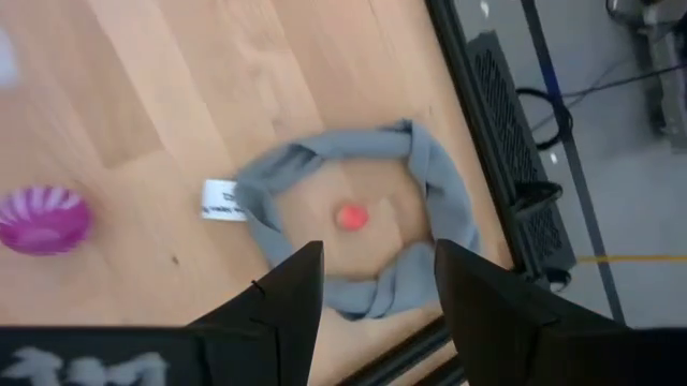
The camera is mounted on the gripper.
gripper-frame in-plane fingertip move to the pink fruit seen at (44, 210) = left by 0.222 m and down by 0.040 m
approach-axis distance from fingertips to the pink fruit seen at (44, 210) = 0.127 m
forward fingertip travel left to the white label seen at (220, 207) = 0.193 m
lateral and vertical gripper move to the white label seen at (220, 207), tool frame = left by 0.122 m and down by 0.064 m
